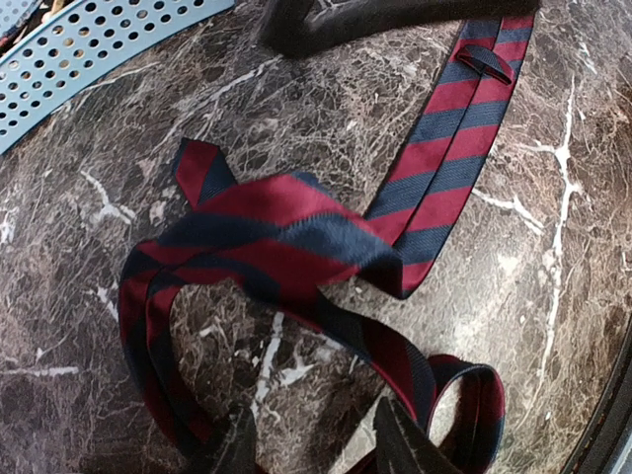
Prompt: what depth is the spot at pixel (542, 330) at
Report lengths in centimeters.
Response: 17.4 cm

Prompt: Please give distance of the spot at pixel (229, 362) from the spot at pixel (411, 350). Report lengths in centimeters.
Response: 10.2 cm

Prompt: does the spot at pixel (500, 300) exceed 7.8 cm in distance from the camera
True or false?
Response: true

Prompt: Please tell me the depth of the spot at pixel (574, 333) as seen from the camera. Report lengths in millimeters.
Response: 171 mm

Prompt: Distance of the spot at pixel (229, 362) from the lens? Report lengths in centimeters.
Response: 18.1 cm

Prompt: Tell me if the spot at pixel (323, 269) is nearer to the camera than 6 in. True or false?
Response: true

